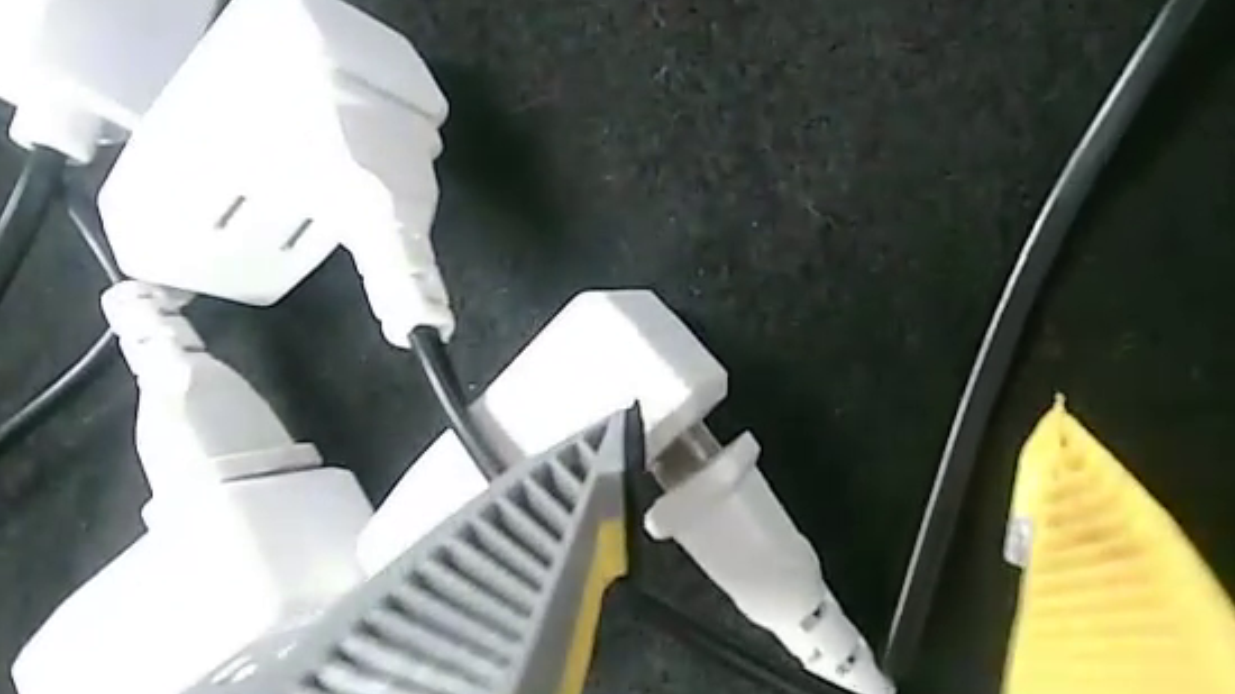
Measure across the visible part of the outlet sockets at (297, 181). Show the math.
True size ≈ 4.9 cm
Edges: (266, 304), (343, 0)
Size in pixels = √((343 − 266)² + (304 − 0)²) = 314 px
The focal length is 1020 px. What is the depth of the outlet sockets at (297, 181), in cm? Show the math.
Depth = focal length × true size ÷ size in pixels = 1020 × 4.9 ÷ 314 = 15.9 cm
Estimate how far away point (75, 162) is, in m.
0.16
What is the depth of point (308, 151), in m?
0.14
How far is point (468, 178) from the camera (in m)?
0.17
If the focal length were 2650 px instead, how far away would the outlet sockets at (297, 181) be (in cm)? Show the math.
Depth = focal length × true size ÷ size in pixels = 2650 × 4.9 ÷ 314 = 41.4 cm
